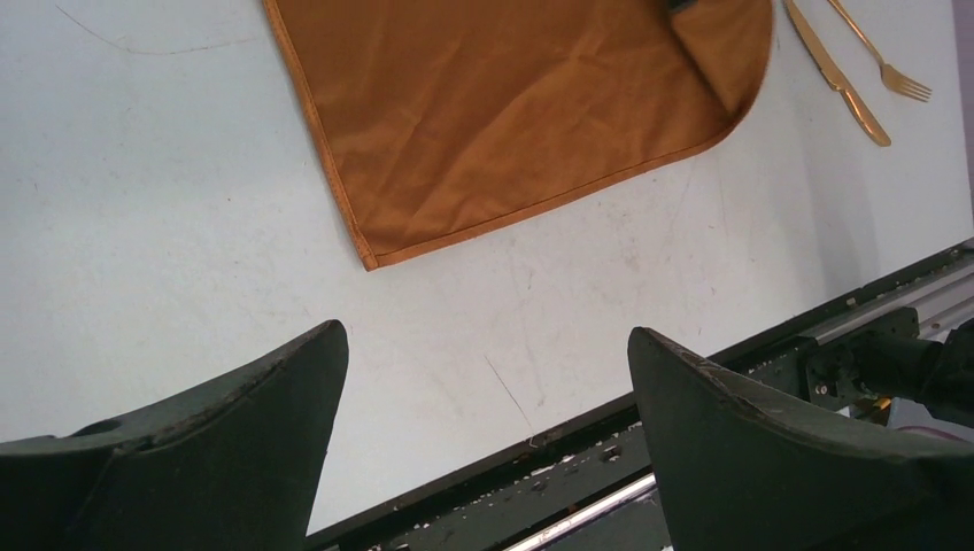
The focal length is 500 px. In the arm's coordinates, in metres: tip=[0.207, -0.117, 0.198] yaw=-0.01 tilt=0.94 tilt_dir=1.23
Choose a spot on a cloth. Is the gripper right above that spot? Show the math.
Cloth: pixel (492, 106)
Where the gripper would land: (371, 302)
Error right in the image: about 0.086 m
Error up in the image: about 0.139 m
Image right, in the arm's axes = (cos(yaw), sin(yaw)) = (cos(-0.01), sin(-0.01)) = (1.000, -0.010)
Image up, in the arm's axes = (-sin(yaw), cos(yaw)) = (0.010, 1.000)
Move = error right * image right + error up * image up = 0.086 * (1.000, -0.010) + 0.139 * (0.010, 1.000) = (0.087, 0.138) m
Goal = tip + move = (0.207, -0.117) + (0.087, 0.138) = (0.294, 0.021) m
Distance to move = sqrt(0.087^2 + 0.138^2) = 0.163 m
Lined up (within 0.02 m)? 0.163 >= 0.02, so no
